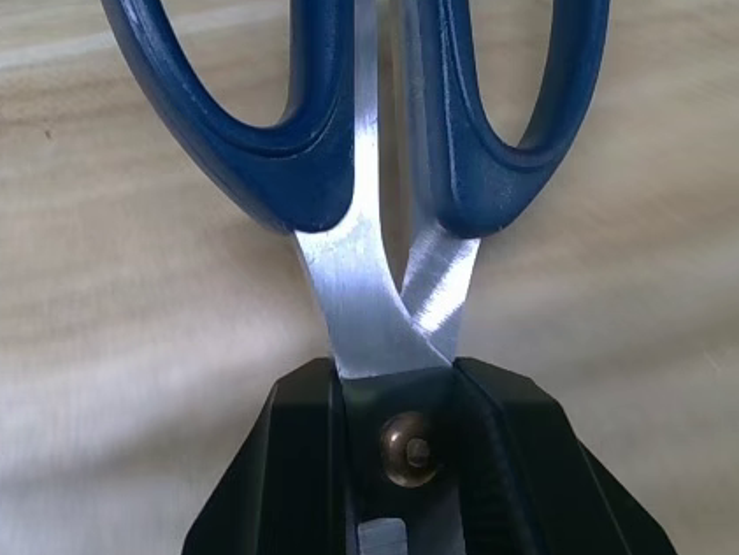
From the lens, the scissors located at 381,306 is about 9.1 centimeters away.
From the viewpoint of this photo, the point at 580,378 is 11.9 centimeters away.
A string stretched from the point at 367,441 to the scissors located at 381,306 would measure 1.8 centimeters.
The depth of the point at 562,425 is 7.6 centimeters.
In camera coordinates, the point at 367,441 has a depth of 8.9 centimeters.
